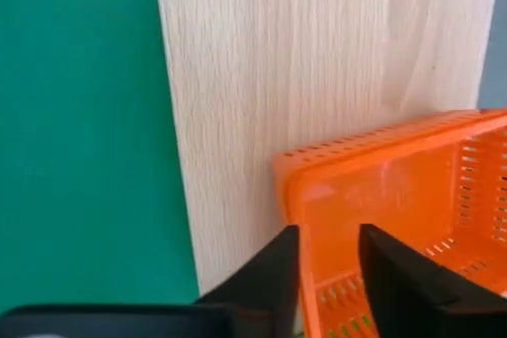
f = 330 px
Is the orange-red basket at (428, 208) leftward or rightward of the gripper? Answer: Right for the orange-red basket at (428, 208).
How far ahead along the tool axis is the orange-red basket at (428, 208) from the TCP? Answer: 10.9 cm.
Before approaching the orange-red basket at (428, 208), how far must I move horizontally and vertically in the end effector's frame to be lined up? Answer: It's 8.0 cm to the right and 4.2 cm down.
